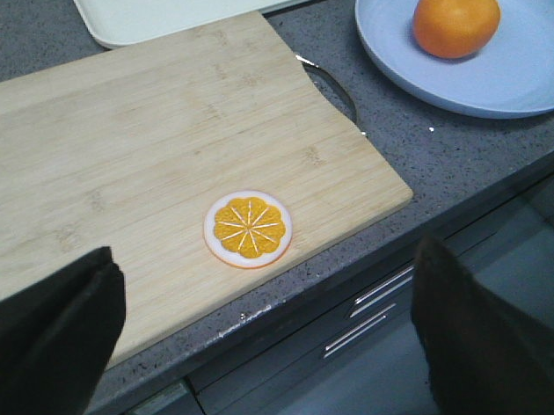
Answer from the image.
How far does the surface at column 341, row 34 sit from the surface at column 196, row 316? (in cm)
31.0 cm
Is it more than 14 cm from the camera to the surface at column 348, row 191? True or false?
true
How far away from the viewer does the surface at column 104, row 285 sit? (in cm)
9.5 cm
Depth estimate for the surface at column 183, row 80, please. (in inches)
13.9 in
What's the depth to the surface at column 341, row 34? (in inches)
16.8 in
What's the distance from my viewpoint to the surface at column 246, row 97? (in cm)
34.9 cm
